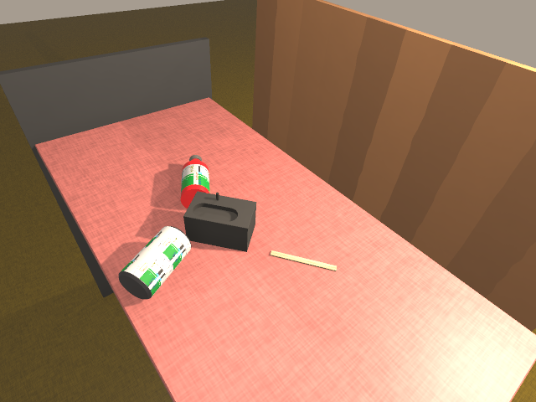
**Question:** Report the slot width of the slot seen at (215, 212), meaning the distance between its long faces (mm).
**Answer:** 37 millimeters

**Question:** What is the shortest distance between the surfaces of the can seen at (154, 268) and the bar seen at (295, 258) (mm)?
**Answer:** 152 millimeters

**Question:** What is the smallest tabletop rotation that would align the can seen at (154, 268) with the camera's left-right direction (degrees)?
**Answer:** 65 deg

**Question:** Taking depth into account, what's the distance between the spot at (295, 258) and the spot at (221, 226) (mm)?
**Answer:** 157 millimeters

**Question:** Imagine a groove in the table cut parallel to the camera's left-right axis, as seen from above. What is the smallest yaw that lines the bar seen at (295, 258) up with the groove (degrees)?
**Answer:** 14 deg

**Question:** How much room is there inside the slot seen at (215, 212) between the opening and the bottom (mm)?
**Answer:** 10 millimeters

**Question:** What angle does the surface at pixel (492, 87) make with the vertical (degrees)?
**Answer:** 0 deg

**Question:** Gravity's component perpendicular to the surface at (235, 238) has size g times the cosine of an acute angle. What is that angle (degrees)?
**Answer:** 90 deg

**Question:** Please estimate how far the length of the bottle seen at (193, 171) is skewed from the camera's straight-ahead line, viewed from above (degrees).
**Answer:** 12 deg

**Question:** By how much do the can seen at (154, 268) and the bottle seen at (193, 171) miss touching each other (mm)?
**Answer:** 94 millimeters

